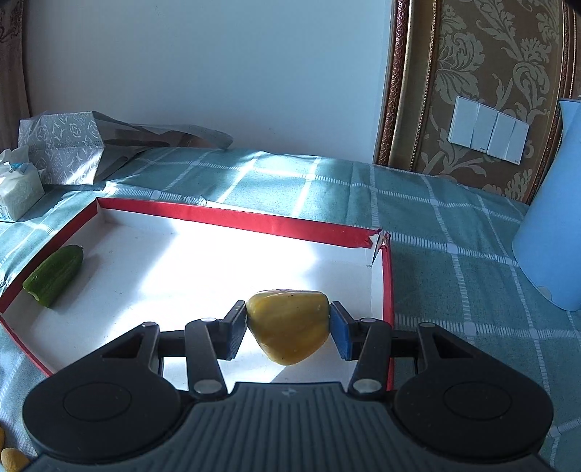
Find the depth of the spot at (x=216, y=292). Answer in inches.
8 inches

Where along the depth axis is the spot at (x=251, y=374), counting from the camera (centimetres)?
16 centimetres

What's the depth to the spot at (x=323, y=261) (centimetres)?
23 centimetres

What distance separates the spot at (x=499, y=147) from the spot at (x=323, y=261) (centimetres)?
44 centimetres

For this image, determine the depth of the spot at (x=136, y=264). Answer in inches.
9 inches

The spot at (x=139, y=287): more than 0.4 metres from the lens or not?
No

